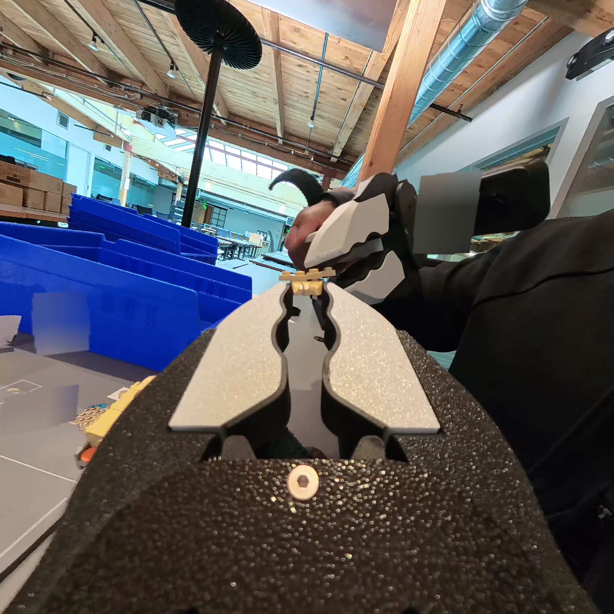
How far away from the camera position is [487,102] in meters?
2.783

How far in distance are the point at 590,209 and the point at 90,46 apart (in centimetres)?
693.6

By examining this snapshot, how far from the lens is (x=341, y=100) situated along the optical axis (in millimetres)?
3949

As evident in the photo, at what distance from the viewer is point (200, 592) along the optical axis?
0.037 m

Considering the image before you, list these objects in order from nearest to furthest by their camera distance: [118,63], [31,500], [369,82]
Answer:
[31,500] → [369,82] → [118,63]

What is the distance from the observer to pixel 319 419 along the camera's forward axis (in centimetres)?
28.7

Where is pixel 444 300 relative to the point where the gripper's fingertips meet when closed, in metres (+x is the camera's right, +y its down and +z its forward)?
(0.208, 0.000, 0.244)

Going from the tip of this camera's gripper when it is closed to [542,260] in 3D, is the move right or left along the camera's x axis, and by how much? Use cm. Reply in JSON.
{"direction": "right", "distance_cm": 25.8}

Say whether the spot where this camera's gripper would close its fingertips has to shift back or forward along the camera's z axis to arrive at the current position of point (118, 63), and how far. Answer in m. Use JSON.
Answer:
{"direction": "forward", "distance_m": 4.382}

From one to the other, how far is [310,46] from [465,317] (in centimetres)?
413.1

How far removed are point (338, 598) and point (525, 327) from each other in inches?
12.28

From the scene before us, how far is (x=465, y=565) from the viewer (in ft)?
0.131

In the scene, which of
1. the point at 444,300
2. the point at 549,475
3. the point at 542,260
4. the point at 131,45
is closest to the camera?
the point at 549,475

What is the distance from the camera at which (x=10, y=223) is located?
32.4 cm

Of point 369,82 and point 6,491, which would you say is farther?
point 369,82

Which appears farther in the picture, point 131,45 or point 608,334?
point 131,45

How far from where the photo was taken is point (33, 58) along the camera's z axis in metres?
4.593

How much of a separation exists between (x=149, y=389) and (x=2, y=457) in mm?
175

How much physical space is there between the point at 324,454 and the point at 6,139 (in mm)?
7876

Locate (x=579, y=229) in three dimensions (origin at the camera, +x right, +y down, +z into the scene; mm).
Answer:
(287, -82, 271)

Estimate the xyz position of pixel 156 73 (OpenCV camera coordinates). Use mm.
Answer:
(-2747, -4265, 4703)

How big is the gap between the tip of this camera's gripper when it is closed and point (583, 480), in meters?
0.241

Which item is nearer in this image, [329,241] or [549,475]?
[329,241]

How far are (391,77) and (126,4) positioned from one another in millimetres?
4249

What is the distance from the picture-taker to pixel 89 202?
1.983ft

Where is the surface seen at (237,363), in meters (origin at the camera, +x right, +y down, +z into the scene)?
(-0.022, 0.018, 0.079)

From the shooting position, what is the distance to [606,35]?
164.9 cm
